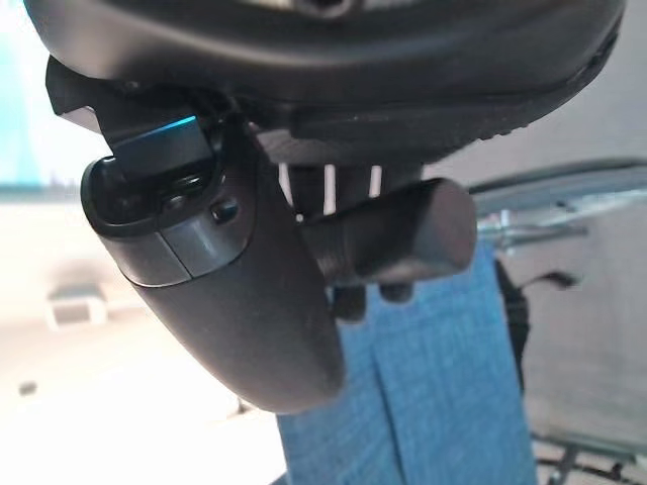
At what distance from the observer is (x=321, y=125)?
5.5cm

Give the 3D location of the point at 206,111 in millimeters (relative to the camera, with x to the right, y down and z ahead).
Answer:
(-20, -25, 53)

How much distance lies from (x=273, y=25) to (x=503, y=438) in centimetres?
35.1

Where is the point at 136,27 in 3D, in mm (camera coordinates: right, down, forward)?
(-22, -27, 37)

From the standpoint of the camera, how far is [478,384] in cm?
27.7

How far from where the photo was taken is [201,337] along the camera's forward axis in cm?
6.8

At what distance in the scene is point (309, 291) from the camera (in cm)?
7.3

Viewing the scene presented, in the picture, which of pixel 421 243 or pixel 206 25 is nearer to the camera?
pixel 206 25

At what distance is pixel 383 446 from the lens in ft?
0.67

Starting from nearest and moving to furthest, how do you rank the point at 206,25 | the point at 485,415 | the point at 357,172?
the point at 206,25 < the point at 357,172 < the point at 485,415

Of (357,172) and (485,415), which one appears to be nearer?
(357,172)

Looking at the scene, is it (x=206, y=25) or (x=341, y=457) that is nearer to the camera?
(x=206, y=25)

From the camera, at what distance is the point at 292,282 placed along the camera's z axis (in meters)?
0.07

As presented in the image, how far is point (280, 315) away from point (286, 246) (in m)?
0.02

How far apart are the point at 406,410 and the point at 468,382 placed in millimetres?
84

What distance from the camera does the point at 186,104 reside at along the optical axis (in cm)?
5.0

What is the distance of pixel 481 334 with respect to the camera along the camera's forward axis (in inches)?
11.68

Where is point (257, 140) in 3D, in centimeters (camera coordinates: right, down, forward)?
(-1.3, -2.3, 6.2)

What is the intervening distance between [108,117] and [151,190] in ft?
0.04

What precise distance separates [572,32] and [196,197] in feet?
0.20

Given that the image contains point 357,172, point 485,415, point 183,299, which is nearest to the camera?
point 183,299

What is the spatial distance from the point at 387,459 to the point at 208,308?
199 mm

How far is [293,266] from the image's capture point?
0.222 feet
